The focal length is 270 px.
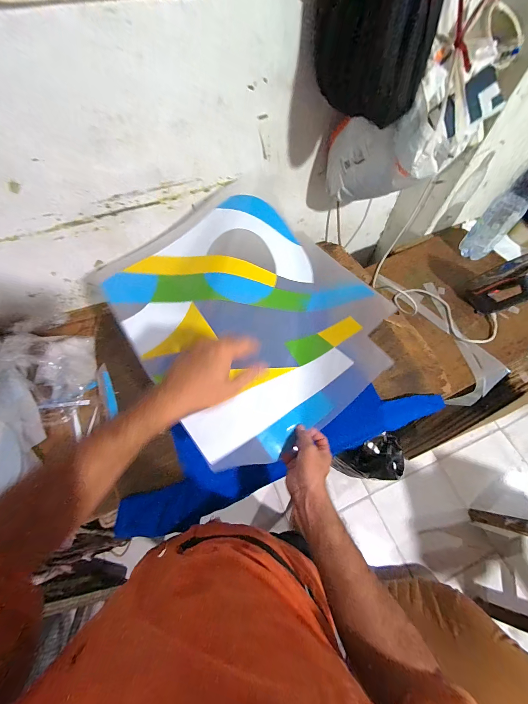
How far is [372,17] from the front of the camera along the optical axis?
0.43 meters

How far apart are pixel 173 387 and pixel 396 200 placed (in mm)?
1103

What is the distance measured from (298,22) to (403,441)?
1.40 meters

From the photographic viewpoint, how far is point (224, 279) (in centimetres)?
57.8

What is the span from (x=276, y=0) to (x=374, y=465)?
1.23 metres

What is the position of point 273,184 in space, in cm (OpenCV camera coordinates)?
(2.7, -46.2, 75.4)

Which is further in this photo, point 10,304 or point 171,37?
point 10,304

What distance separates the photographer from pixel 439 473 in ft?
4.42

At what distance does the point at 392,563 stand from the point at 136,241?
5.221 feet

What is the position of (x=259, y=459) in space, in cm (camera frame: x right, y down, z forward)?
(-0.8, 19.5, 49.8)

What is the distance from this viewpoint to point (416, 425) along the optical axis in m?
1.21

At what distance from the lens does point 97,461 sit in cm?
27.9

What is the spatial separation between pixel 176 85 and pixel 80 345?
2.210 ft

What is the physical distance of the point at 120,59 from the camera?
18.33 inches

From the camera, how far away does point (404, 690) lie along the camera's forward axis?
28.6cm

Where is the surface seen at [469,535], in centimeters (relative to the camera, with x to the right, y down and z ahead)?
(93.6, 83.2, 124.2)

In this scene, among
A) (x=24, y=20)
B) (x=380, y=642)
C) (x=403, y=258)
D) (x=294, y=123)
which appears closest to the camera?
(x=380, y=642)

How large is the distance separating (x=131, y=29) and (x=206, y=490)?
84.5 cm

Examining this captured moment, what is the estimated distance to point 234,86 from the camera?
0.56 m

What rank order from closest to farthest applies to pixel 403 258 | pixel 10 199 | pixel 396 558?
pixel 10 199, pixel 403 258, pixel 396 558

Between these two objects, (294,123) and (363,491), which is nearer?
(294,123)

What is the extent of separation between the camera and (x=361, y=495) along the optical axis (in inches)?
51.42

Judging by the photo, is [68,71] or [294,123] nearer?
[68,71]
